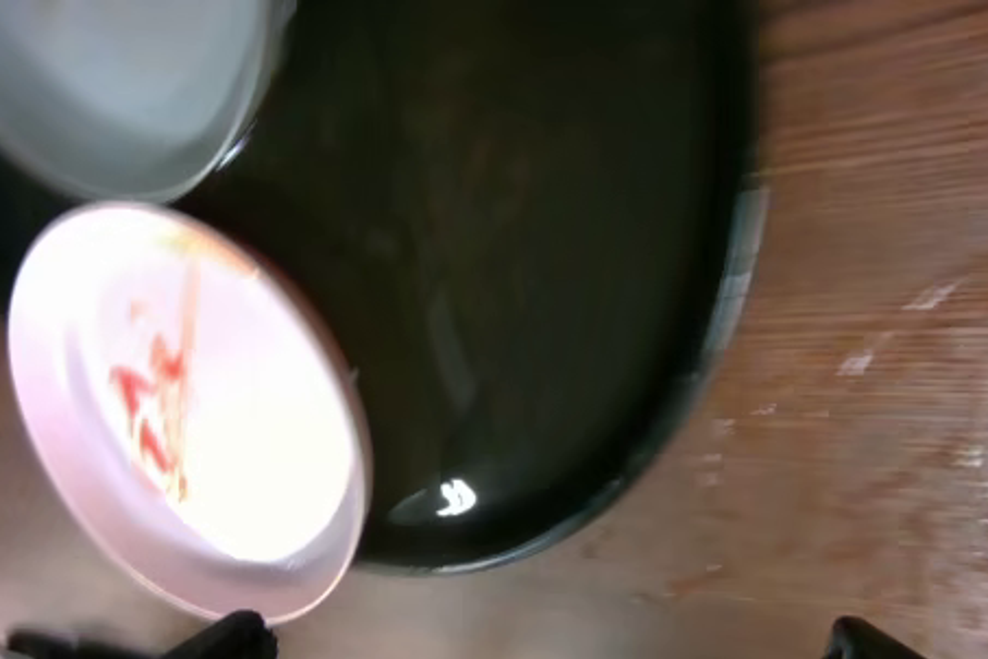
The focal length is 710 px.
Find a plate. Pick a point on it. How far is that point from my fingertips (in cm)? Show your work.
Where the fingertips would meet: pixel (541, 650), depth ≈ 9.5 cm
Plate: pixel (193, 417), depth ≈ 33.2 cm
Ahead = object depth − fingertip depth = 33.2 − 9.5 = 23.7 cm
Right of the fingertips ≈ -16.5 cm
Down from the fingertips ≈ -2.2 cm
Distance = √(ahead² + right² + down²) = √(23.7² + (-16.5)² + (-2.2)²) = 29.0 cm
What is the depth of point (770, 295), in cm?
20.0
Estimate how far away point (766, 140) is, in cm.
18.2
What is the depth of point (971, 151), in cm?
16.5
